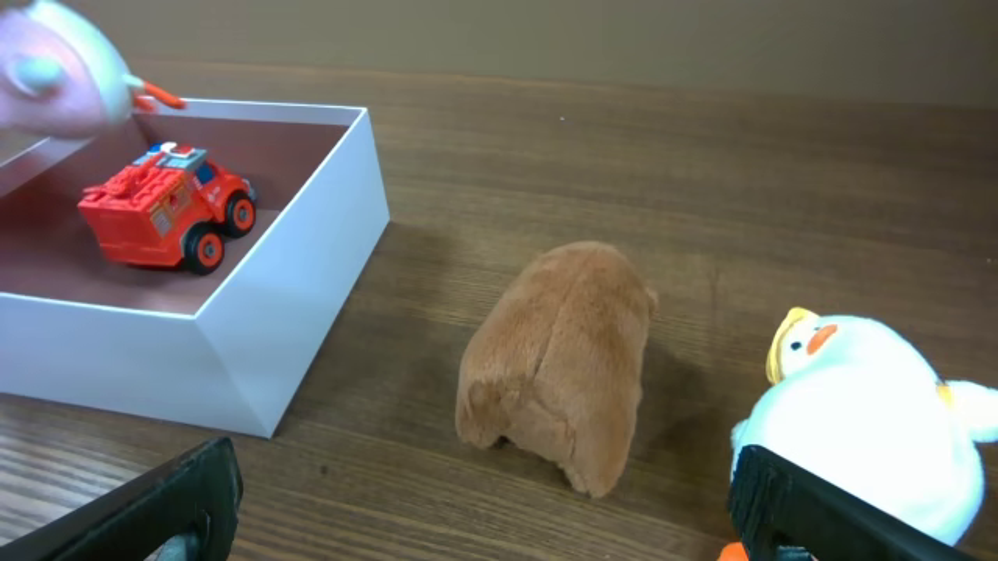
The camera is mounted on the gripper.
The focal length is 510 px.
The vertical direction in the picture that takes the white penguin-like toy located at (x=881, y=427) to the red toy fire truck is up.
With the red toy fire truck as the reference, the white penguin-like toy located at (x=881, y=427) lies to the right in the picture.
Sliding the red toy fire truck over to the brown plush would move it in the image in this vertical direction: down.
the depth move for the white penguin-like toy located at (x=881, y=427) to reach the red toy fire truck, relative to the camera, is farther
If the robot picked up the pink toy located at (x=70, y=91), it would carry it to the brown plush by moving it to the right in the frame.
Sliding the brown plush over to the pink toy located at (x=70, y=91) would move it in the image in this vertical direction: up.
